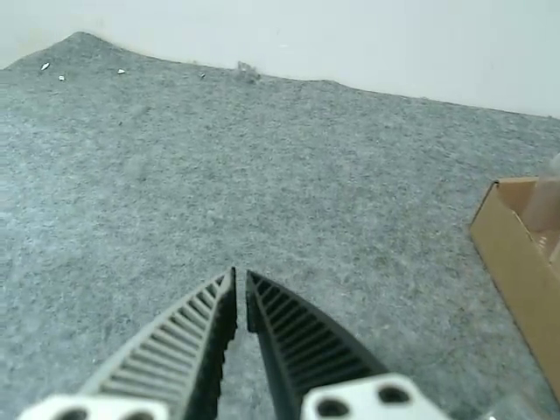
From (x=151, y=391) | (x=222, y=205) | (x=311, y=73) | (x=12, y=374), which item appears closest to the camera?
(x=151, y=391)

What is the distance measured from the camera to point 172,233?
0.360m

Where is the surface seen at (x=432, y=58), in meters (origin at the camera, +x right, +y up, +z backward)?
(0.198, 0.201, -0.514)

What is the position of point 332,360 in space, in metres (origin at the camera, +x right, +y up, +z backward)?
(0.012, -0.033, -0.089)

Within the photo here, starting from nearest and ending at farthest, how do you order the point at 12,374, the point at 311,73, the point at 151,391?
the point at 151,391 < the point at 12,374 < the point at 311,73

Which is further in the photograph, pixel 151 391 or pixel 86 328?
pixel 86 328

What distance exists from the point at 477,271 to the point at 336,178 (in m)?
0.160

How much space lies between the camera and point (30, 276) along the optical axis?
320 mm

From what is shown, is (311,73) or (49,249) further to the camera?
(311,73)

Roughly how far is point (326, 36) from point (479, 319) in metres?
0.401

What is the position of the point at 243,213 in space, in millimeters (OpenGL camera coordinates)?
(-35, 1, -380)

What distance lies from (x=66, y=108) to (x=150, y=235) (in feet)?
0.793

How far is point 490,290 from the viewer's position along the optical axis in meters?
0.317

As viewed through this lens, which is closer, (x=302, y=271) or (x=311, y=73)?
(x=302, y=271)

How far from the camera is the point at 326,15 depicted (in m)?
0.509

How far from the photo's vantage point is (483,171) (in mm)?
419

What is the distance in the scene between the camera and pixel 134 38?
0.612m

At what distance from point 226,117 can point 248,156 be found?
0.077 m

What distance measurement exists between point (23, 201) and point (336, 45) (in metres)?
0.417

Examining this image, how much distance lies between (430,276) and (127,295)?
0.247m

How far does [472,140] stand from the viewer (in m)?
0.458

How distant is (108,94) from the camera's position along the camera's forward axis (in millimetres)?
513

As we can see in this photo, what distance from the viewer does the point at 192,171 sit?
1.361ft
